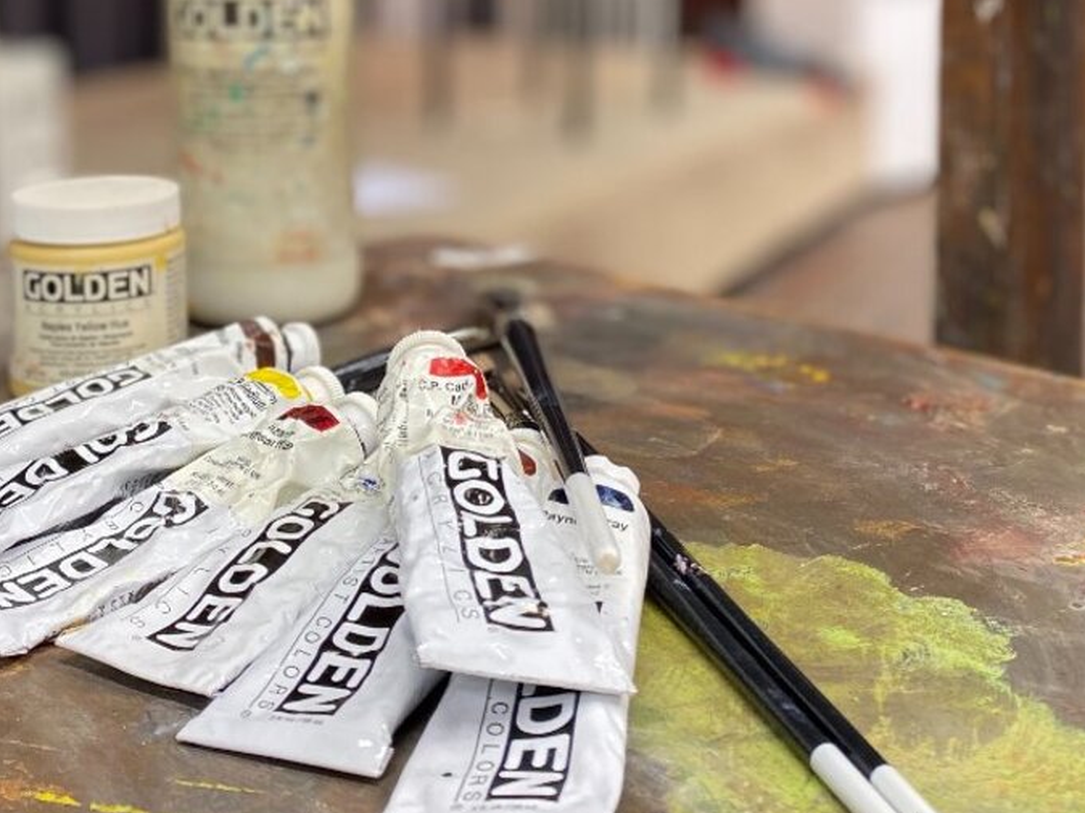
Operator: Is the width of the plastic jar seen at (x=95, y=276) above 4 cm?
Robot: yep
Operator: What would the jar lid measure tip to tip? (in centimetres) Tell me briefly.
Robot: around 6.0 cm
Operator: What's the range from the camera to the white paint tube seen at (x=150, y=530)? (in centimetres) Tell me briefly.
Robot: Approximately 75.7 cm.
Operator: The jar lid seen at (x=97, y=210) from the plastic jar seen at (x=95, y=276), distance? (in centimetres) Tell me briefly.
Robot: The distance is about 2.4 cm.
